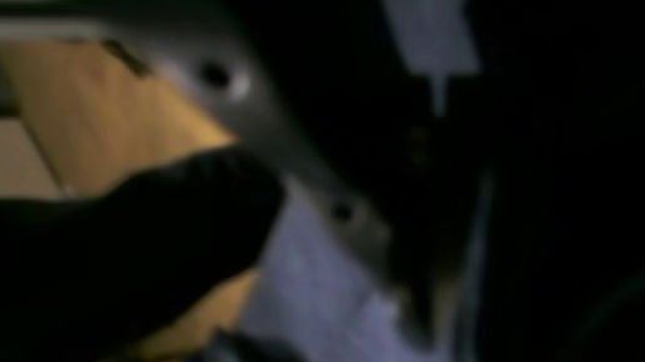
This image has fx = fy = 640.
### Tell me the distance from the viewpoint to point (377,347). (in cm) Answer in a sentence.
The distance between the lens and point (377,347) is 25.7 centimetres.

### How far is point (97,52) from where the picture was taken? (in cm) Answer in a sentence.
The distance between the lens and point (97,52) is 240.7 centimetres.

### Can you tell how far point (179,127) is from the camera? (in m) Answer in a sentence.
Point (179,127) lies at roughly 2.080 metres from the camera.

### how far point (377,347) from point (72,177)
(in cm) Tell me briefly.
Straight-line distance, point (377,347) to point (72,177): 278.2 centimetres.

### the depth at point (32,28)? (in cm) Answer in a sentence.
Point (32,28) is at a depth of 29.6 centimetres.

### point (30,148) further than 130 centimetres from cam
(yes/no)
Yes.

